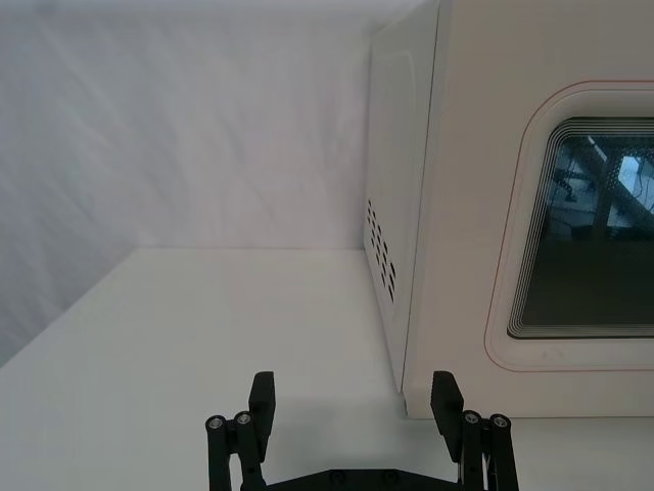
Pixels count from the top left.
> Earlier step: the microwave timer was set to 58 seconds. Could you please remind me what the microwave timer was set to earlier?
The microwave timer was set to 58 seconds.
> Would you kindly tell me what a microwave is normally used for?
It is normally used for heating or cooking food.
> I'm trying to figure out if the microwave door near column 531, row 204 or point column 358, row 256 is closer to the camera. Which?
The microwave door near column 531, row 204.
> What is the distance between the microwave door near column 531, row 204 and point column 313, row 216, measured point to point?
324 mm.
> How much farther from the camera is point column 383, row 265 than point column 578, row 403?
86 mm.
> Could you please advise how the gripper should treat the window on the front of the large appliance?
Avoid knocking or pressing hard on the window, as it could get scratched or cracked.
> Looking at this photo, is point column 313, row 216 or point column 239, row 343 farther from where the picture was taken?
Point column 313, row 216.
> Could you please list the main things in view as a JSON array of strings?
["microwave", "white table surface", "white backdrop", "black gripper fingers"]
